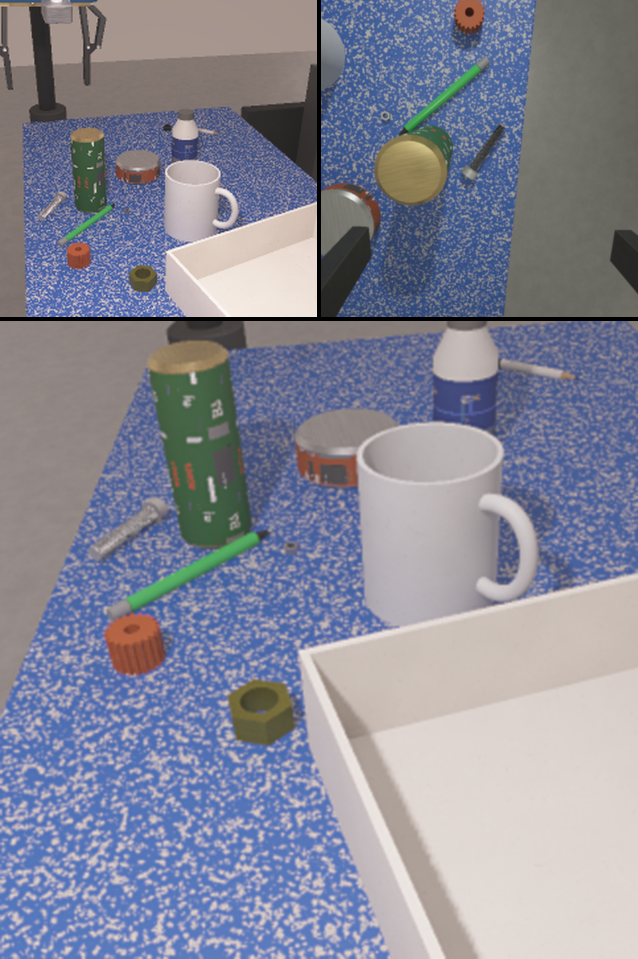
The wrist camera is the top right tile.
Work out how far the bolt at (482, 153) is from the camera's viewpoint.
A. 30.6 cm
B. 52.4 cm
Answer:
A
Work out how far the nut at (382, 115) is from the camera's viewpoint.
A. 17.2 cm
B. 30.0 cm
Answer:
B
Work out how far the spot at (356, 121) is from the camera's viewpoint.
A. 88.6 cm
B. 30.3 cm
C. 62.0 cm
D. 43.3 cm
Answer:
B
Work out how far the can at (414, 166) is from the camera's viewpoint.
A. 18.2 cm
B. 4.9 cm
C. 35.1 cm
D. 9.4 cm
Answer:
A
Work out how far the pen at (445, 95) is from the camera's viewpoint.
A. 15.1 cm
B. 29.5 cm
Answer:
B
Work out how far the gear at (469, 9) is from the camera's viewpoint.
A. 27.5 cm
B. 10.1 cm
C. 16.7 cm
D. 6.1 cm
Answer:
A
